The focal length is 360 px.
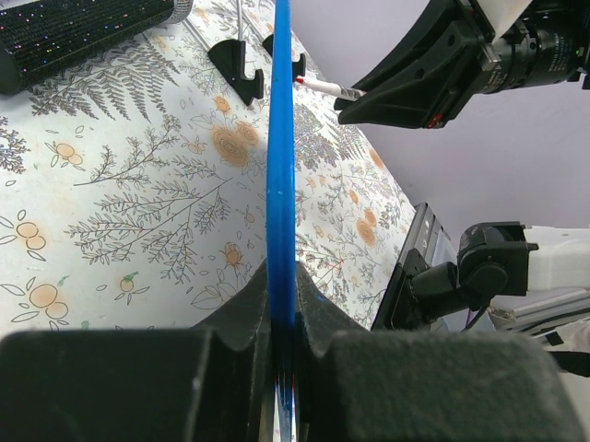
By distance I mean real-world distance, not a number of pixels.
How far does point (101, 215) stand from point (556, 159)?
68.8 cm

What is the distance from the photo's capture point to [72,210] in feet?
0.684

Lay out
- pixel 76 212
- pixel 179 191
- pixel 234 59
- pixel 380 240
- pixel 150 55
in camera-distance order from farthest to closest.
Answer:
pixel 380 240 > pixel 234 59 > pixel 150 55 > pixel 179 191 > pixel 76 212

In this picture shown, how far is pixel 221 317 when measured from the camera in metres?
0.087

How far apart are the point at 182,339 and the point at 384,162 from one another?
721 millimetres

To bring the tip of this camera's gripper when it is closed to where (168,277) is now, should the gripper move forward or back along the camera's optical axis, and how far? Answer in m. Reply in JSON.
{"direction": "forward", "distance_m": 0.085}

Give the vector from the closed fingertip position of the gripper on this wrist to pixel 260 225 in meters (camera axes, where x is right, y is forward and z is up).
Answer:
(-0.023, 0.177, 0.017)

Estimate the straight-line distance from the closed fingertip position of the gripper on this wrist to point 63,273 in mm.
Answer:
125

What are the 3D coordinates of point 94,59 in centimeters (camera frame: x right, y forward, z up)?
(-14.8, 27.4, 12.6)

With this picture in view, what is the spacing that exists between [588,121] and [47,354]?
29.38 inches

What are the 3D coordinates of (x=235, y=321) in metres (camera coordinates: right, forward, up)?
(-0.012, 0.084, -0.023)

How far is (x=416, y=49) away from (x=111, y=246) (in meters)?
0.276

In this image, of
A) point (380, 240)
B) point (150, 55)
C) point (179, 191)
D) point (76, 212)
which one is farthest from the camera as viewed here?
point (380, 240)

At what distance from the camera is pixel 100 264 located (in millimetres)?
205

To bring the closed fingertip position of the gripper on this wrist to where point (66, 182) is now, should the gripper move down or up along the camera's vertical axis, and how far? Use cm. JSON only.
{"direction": "up", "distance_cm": 4.3}

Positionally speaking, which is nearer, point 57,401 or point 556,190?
point 57,401

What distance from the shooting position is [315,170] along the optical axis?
0.455 m

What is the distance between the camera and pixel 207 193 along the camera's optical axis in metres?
0.296

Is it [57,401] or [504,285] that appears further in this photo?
[504,285]

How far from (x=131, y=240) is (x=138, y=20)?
0.188 meters

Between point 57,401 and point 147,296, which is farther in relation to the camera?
point 147,296

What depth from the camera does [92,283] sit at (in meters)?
0.198

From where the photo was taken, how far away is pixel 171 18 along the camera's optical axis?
0.347m

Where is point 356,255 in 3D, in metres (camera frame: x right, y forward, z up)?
(0.081, 0.429, -0.037)

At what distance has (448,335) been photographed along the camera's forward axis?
0.033 m

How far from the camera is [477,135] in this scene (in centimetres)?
63.3
